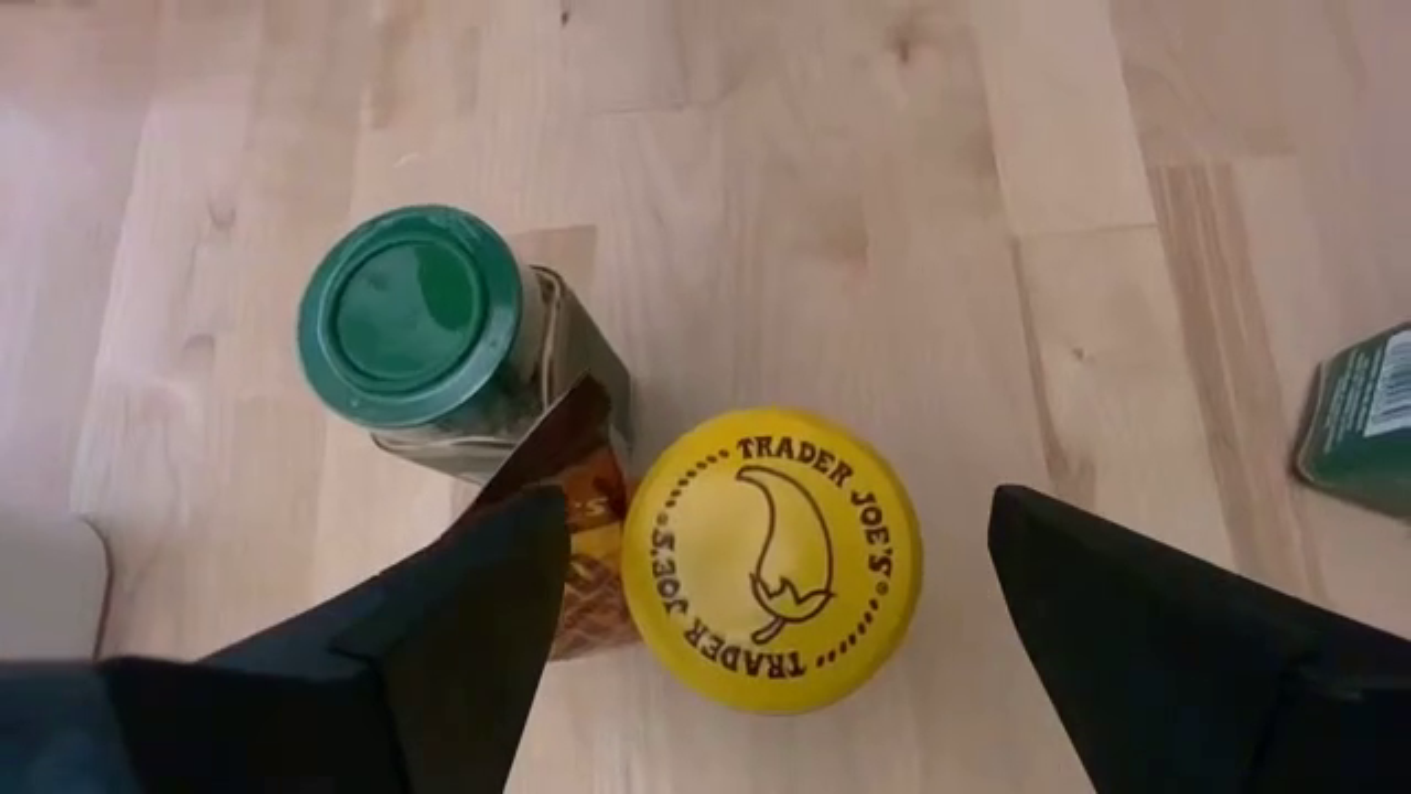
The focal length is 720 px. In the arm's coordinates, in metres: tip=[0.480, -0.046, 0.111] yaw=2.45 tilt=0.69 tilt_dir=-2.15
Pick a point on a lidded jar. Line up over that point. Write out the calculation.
Lidded jar: at (770, 559)
Where the gripper would land: (777, 531)
Gap right in the image ≈ -0.001 m
Gap up in the image ≈ -0.003 m
Image right, in the arm's axes = (cos(yaw), sin(yaw)) = (cos(2.45), sin(2.45)) = (-0.770, 0.638)
Image up, in the arm's axes = (-sin(yaw), cos(yaw)) = (-0.638, -0.770)
Move = gap right · image right + gap up · image up = -0.001 · (-0.770, 0.638) + (-0.003) · (-0.638, -0.770) = (0.003, 0.002) m
Target = tip + move = (0.480, -0.046) + (0.003, 0.002) = (0.483, -0.044) m
Distance to move = √(0.003² + 0.002²) = 0.004 m
Lined up to begin with (within 0.02 m)? 0.004 < 0.02, so yes
